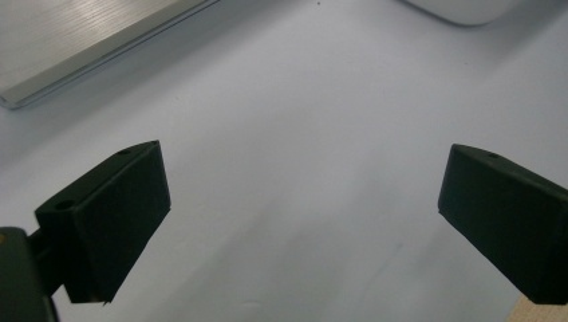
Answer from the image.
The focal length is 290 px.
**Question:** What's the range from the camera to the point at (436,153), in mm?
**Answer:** Its depth is about 152 millimetres.

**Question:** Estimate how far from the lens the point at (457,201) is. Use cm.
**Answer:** The depth is 8.8 centimetres.

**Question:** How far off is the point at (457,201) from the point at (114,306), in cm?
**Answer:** 13.7 centimetres

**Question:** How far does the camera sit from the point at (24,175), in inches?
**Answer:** It's about 6.2 inches away.

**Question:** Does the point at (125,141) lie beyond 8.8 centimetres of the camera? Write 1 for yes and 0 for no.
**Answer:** 1

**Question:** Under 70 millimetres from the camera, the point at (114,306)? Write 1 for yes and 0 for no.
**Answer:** 0

